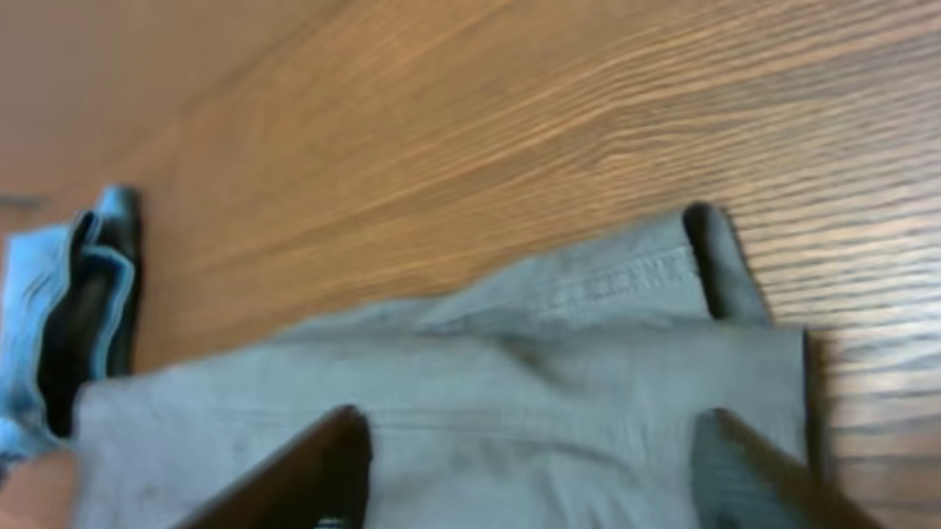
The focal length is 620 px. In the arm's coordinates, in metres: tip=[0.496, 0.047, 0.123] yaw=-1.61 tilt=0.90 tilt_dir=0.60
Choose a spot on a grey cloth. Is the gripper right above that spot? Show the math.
Grey cloth: pixel (531, 380)
Spot straight below the gripper: (764, 407)
Offset right in the picture ≈ -0.085 m
Offset up in the picture ≈ 0.007 m
Picture right, in the arm's axes = (cos(yaw), sin(yaw)) = (cos(-1.61), sin(-1.61)) = (-0.039, -0.999)
Picture up, in the arm's axes = (-sin(yaw), cos(yaw)) = (0.999, -0.039)
Move = offset right * picture right + offset up * picture up = -0.085 * (-0.039, -0.999) + 0.007 * (0.999, -0.039) = (0.010, 0.085) m
New position = tip + move = (0.496, 0.047) + (0.010, 0.085) = (0.506, 0.132) m
Distance to move = sqrt(0.010^2 + 0.085^2) = 0.086 m
Lined up (within 0.02 m)? 0.086 >= 0.02, so no
